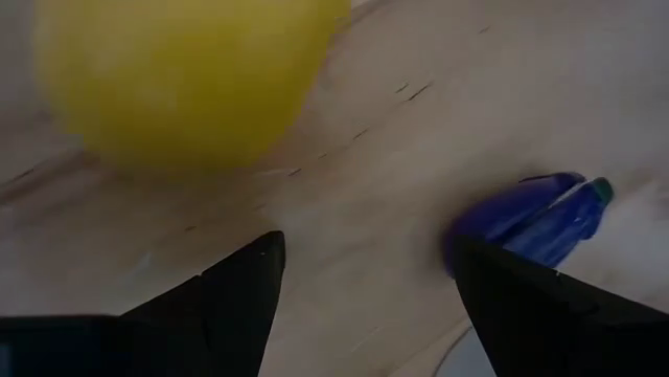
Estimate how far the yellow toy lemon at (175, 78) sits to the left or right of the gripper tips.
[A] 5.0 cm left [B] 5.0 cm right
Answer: A
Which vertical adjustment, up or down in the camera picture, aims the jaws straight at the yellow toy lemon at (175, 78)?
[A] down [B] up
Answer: B
